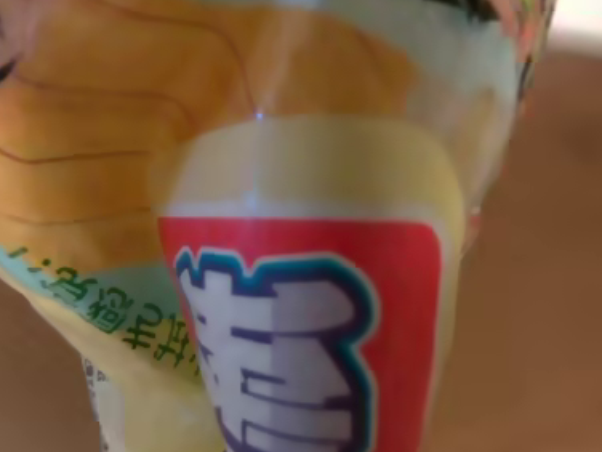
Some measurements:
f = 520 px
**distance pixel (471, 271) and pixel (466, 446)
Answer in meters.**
0.113 meters

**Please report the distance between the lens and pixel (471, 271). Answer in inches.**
13.9 inches

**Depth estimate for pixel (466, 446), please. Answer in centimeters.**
32.1 centimeters

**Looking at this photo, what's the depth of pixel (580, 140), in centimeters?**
43.0 centimeters

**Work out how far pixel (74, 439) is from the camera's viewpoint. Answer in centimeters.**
23.4 centimeters

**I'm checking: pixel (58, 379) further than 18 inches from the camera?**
no

